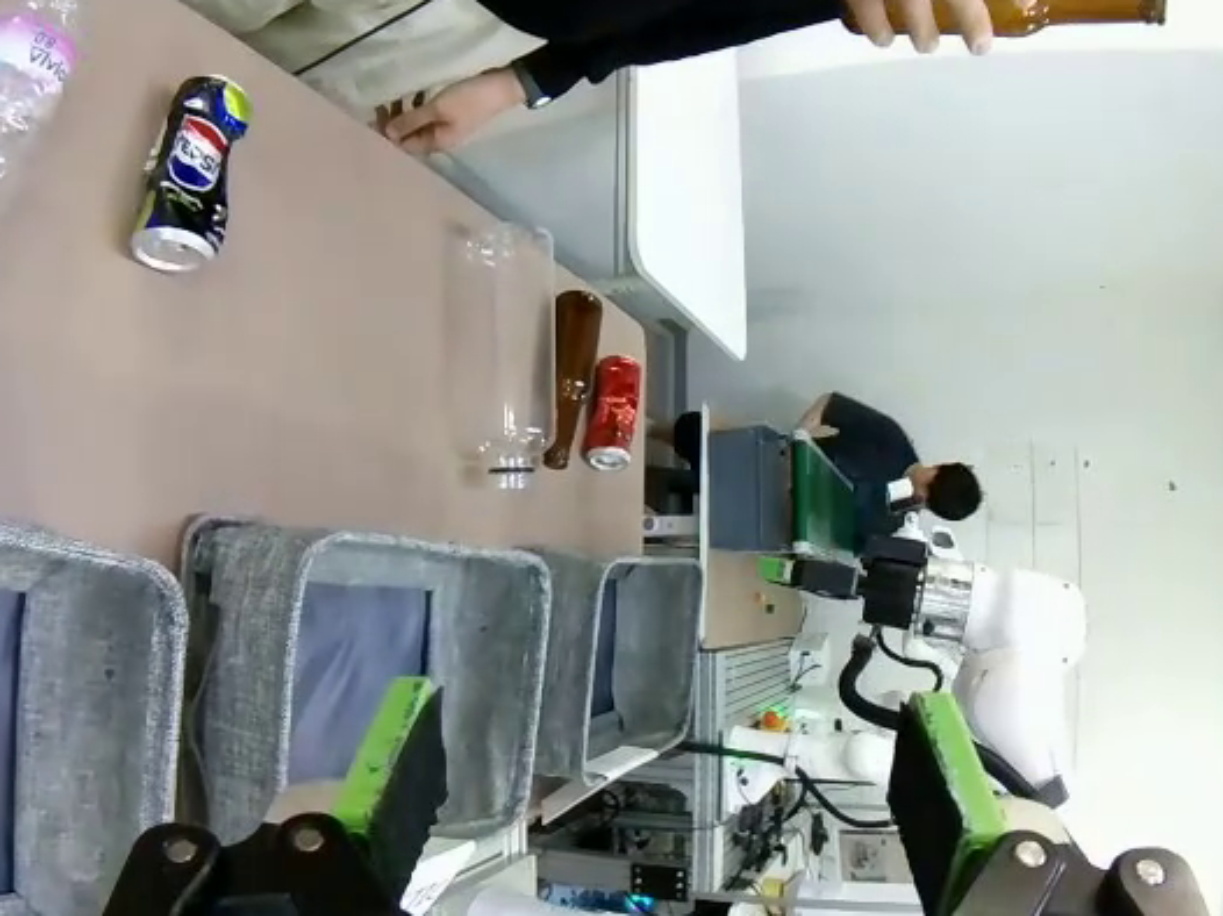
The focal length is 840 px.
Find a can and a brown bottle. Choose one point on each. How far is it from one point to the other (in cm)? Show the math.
Can: pixel (184, 205), depth ≈ 40.9 cm
Brown bottle: pixel (577, 310), depth ≈ 89.8 cm
Gap across the image ≈ 20.3 cm
Depth gap = 89.8 − 40.9 = 48.9 cm
Straight-line distance = √(gap across the image² + depth gap²) = √(20.3² + 48.9²) = 52.9 cm
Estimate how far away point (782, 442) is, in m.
2.207
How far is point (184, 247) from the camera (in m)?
0.420
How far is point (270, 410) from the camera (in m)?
0.530
